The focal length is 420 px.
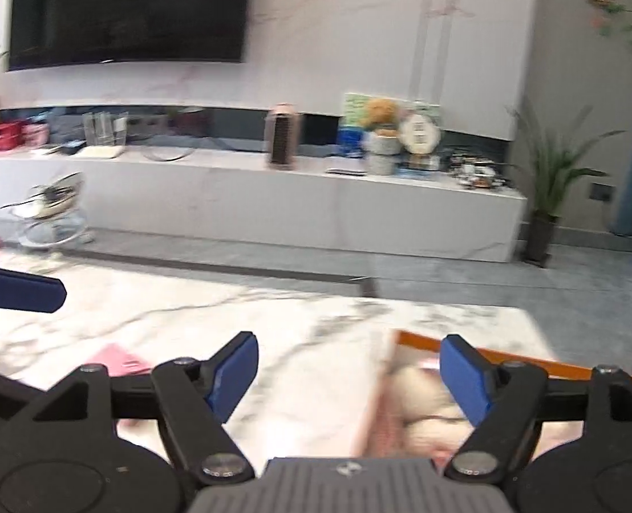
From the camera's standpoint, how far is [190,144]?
1778 millimetres

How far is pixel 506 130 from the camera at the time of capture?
5.673 feet

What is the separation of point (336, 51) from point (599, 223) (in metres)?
1.635

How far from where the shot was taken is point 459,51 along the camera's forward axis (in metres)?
1.584

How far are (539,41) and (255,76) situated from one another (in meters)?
1.274

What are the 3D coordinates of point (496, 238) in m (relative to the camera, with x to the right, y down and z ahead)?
(0.753, -0.072, 1.682)

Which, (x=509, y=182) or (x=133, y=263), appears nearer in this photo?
(x=133, y=263)

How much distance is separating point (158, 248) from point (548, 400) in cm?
166.3

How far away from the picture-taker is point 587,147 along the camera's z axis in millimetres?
1640

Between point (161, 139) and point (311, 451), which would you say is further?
point (161, 139)

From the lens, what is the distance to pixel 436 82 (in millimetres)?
1654

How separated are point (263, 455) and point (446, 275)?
1.347 m

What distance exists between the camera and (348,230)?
1674 millimetres

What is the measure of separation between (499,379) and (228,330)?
1.635 feet

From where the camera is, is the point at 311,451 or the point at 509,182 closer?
the point at 311,451

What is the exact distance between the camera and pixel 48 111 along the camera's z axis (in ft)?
5.610

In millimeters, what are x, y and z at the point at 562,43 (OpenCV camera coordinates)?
(1118, -979, 1547)

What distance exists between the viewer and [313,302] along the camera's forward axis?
64.2 centimetres

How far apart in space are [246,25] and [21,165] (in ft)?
3.817

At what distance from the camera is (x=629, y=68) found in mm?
1548

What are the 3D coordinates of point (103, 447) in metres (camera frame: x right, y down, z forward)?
(-0.035, 0.031, 0.058)
